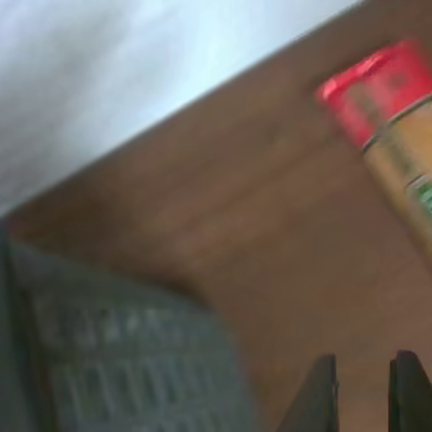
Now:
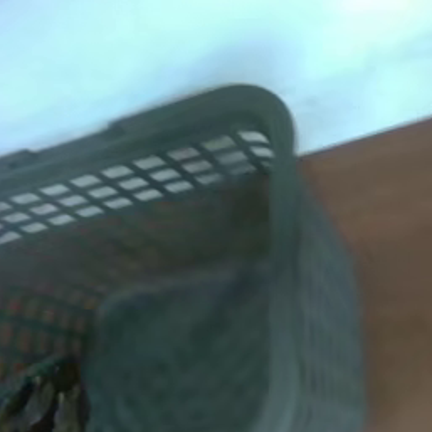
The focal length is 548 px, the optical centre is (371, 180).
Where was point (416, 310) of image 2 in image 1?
[247, 367]
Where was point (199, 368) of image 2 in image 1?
out of view
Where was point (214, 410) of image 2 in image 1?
out of view
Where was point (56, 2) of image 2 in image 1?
out of view
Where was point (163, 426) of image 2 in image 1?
out of view
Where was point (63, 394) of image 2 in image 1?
on the gripper
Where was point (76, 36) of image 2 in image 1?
out of view
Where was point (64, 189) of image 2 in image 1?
out of view
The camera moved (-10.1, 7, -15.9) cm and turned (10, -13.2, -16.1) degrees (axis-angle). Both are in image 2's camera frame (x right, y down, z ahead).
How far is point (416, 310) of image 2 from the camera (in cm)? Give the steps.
In image 1: (247, 367)
Lens distortion: small
Corrected for the turn = (247, 367) rotated by (-10, 13.2, 16.1) degrees = (308, 445)
Parallax in y = 445 - 310 = 135 px
Pixels from centre = 445 - 180 = 265 px
Depth = (focal length × move down - pixels from centre × move ahead) / parallax = (548 × 7 - 265 × (-15.9)) / 135 = (3836 - (-4213.5)) / 135 = 8049.5 / 135 = 59.6 cm
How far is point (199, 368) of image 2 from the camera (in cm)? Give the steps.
In image 1: out of view, so can't triangulate
Depth by eye ≈ 61.5 cm
